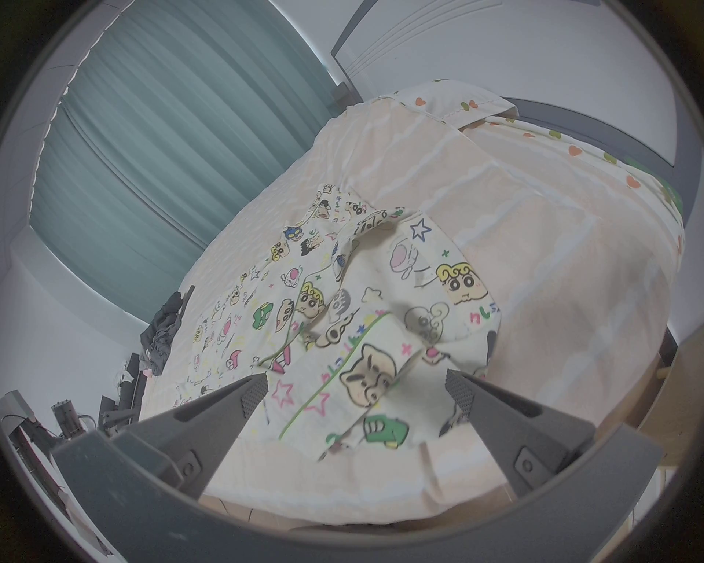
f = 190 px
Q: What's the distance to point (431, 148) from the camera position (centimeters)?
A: Around 24.3 centimetres.
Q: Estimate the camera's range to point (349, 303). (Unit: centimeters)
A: Around 20.2 centimetres.
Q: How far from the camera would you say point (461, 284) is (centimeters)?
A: Around 15.0 centimetres.
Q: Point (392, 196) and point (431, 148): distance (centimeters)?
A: Around 10.3 centimetres.
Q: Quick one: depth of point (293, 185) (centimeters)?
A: Around 69.6 centimetres.
